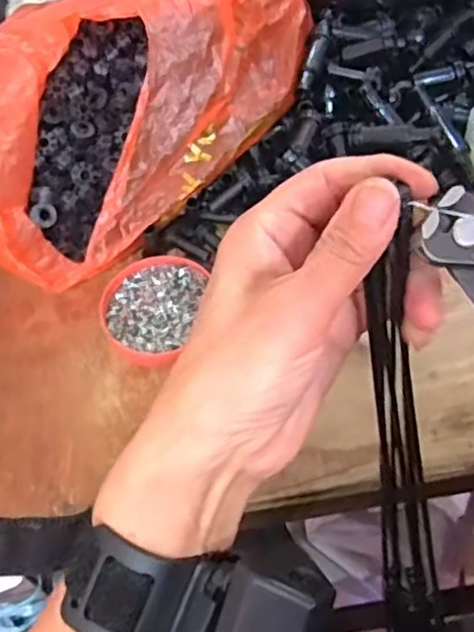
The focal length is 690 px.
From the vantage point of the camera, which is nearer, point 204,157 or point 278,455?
point 278,455

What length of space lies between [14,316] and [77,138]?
0.490ft

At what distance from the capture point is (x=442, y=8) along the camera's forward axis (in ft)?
2.080

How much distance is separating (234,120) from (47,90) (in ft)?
0.511

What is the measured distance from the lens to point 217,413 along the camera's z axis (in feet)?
0.766

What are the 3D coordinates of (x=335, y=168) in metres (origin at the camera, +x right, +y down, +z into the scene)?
(0.038, -0.056, 0.258)

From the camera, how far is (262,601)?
23.9 cm

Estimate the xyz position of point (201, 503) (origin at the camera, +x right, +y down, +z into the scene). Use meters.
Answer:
(-0.013, 0.066, 0.251)

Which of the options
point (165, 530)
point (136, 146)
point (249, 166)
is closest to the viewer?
point (165, 530)

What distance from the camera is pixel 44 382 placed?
1.519ft

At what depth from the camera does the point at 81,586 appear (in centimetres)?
25.1

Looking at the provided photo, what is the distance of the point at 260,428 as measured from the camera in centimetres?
24.1

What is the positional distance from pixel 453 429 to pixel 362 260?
0.761 feet

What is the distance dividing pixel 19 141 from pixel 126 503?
33.5cm

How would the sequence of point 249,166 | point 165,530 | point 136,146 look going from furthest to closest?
point 249,166 → point 136,146 → point 165,530

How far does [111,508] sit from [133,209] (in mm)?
274

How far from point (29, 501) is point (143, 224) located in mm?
197

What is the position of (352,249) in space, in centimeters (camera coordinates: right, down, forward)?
(4.0, -2.3, 23.7)

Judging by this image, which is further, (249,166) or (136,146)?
(249,166)

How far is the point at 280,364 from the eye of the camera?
0.229m

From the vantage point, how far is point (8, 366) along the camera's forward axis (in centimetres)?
47.0

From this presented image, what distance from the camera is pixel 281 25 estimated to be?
0.536 metres

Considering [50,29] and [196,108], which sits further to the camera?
[50,29]
